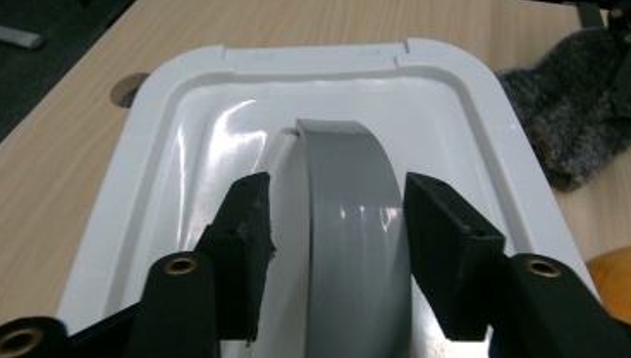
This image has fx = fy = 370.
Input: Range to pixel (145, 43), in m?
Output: Depth: 0.403 meters.
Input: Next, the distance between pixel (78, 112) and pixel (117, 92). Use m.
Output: They're about 0.041 meters apart.
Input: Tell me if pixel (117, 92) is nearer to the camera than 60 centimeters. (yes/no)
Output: Yes
